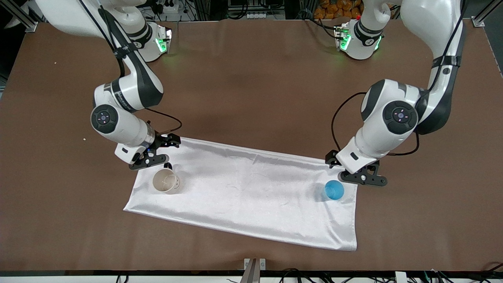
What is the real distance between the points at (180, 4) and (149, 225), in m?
1.991
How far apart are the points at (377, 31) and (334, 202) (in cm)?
74.0
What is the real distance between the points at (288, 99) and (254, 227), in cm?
57.9
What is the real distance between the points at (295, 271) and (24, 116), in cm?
136.1
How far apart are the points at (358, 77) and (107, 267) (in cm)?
131.9
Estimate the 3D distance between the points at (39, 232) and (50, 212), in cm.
7.6
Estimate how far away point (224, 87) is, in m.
1.220
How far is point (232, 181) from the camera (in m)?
1.061
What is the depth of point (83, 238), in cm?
100.2
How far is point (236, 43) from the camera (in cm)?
128.9
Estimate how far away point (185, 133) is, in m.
1.142
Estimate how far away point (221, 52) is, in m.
1.269
